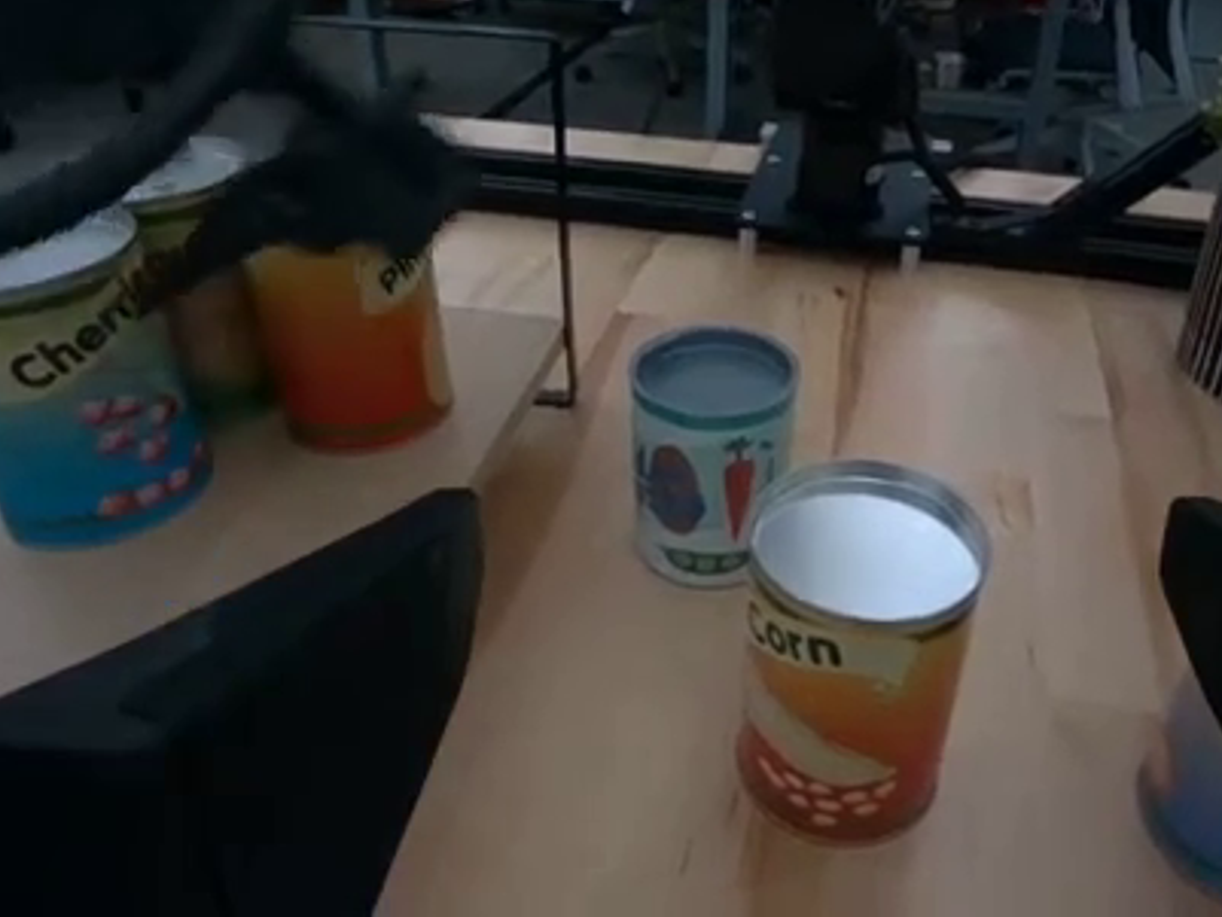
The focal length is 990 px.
Prompt: Does the corn can near (857, 644) need to move down or up in the image so that it reaches the orange can near (348, 324)?
Response: up

Prompt: which direction does the orange can near (348, 324) need to be dragged to reach the corn can near (857, 644), right or left?
Response: right

Prompt: Quick check: is the corn can near (857, 644) less than 50 millimetres wide?
Response: no

